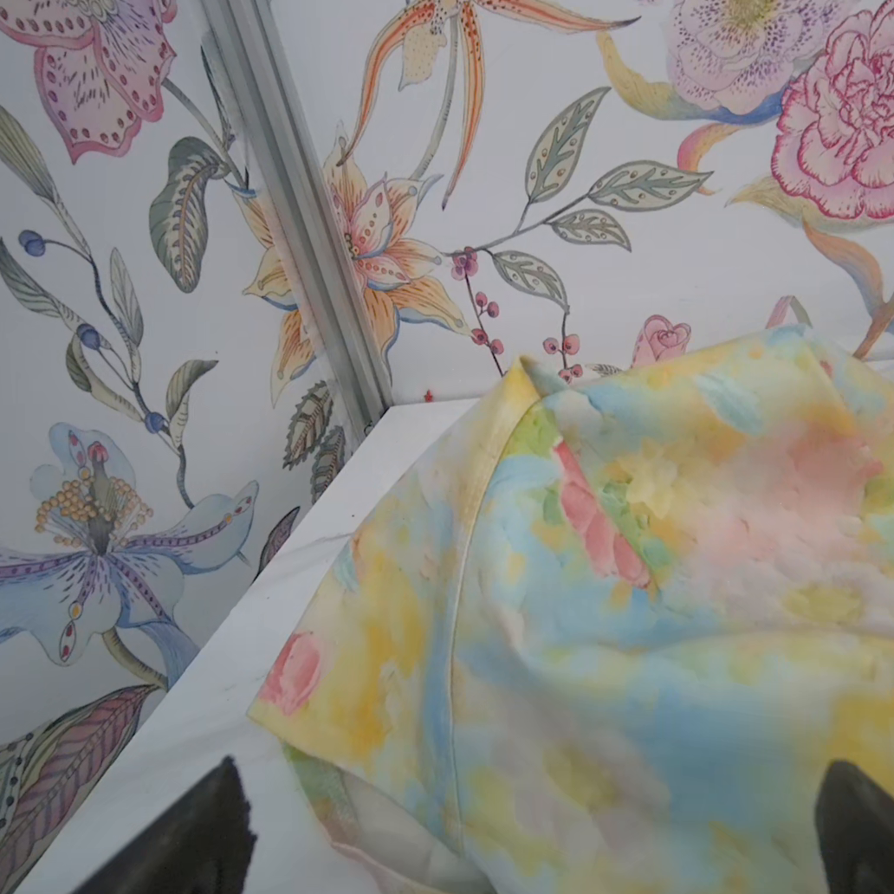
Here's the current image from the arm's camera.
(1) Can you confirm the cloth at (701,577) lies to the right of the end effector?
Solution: yes
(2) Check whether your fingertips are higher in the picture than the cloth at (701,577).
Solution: no
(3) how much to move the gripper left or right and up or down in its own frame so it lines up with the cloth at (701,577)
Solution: right 57 mm, then down 28 mm
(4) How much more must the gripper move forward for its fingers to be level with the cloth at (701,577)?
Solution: 94 mm
